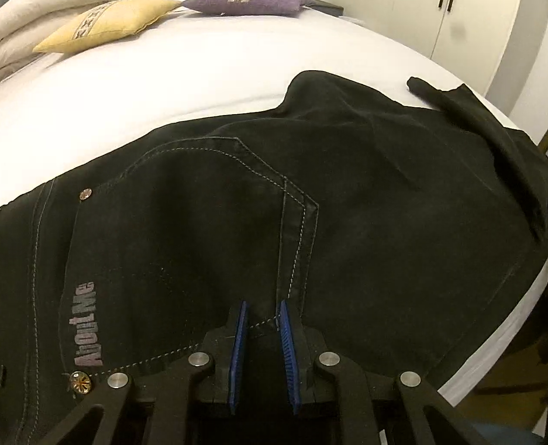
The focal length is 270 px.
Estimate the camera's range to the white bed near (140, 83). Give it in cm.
33 centimeters
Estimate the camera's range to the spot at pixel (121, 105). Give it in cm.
29 centimeters
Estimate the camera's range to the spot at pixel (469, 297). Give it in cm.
12 centimeters
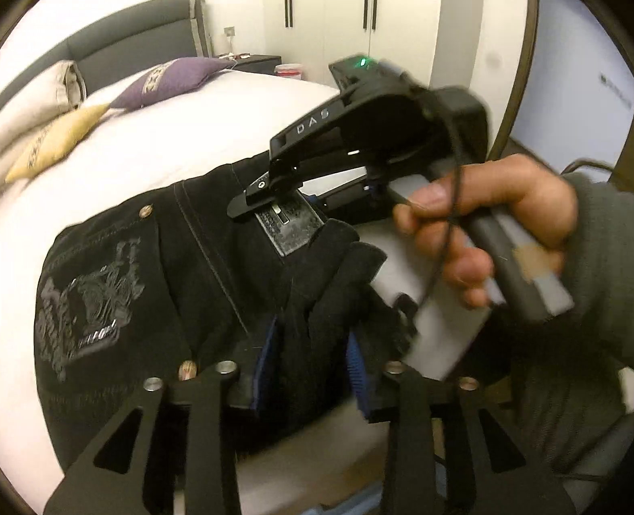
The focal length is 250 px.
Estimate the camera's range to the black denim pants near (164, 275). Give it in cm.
14 centimeters
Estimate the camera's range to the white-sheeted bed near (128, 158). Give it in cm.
30 centimeters
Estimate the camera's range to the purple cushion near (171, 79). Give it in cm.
61 centimeters
